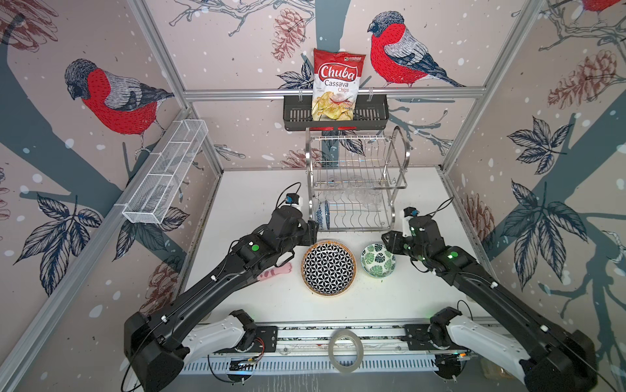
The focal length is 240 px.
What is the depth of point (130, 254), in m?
0.697
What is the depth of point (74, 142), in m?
0.556
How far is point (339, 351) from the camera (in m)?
0.733
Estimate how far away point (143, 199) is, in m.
0.709
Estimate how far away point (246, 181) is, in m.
1.221
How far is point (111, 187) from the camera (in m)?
0.669
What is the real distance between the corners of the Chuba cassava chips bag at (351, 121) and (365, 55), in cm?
23.2
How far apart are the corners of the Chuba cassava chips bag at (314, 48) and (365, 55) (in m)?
0.183
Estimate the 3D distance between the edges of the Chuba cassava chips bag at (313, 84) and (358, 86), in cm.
16.5
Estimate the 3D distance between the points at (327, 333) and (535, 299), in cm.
67.2
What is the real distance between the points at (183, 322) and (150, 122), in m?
0.692
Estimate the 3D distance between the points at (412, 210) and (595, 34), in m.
0.600
